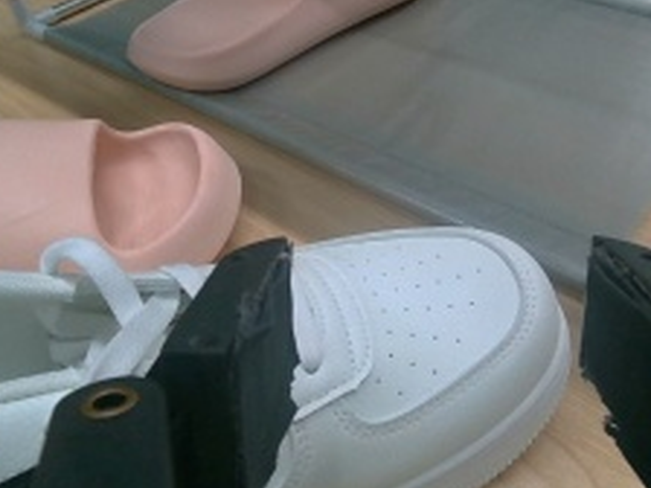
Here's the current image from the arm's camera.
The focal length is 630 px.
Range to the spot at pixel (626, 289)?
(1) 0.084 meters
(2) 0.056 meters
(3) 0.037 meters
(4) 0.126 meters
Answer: 1
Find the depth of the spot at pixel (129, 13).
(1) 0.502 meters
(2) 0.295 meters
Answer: 1
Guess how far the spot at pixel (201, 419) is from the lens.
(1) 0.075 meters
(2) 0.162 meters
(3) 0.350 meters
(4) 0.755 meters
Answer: 1
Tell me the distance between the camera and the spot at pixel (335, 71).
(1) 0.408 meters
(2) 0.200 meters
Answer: 1
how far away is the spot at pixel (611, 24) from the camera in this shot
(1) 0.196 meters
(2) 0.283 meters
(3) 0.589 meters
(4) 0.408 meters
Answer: 4
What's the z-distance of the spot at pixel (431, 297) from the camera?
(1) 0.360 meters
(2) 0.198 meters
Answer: 2
